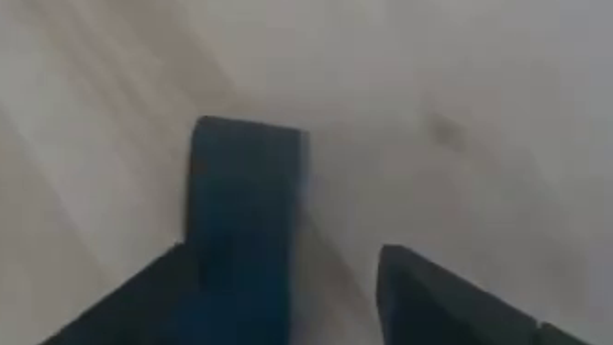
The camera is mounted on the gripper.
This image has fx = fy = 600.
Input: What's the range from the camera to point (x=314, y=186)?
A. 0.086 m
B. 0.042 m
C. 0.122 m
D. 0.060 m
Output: C. 0.122 m
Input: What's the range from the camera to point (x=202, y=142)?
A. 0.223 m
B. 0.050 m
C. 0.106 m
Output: C. 0.106 m
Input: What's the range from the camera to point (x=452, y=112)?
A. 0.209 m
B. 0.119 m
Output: B. 0.119 m
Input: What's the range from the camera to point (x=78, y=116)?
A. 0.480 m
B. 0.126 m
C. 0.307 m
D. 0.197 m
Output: B. 0.126 m
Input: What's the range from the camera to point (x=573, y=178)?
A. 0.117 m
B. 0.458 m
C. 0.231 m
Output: A. 0.117 m
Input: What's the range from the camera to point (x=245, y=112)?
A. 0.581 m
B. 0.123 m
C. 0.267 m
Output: B. 0.123 m
